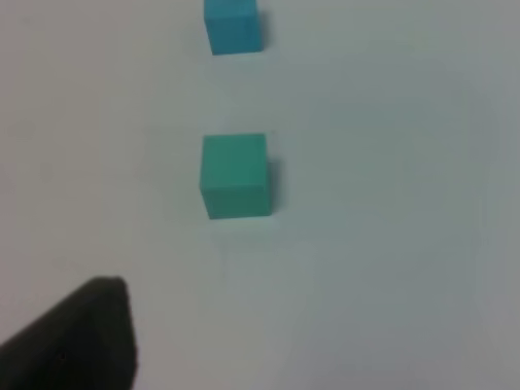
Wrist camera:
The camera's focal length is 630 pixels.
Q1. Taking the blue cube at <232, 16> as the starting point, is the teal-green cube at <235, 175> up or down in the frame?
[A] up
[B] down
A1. B

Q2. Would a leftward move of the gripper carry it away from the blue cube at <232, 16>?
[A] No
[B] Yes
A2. A

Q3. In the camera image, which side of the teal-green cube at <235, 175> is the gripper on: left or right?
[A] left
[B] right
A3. B

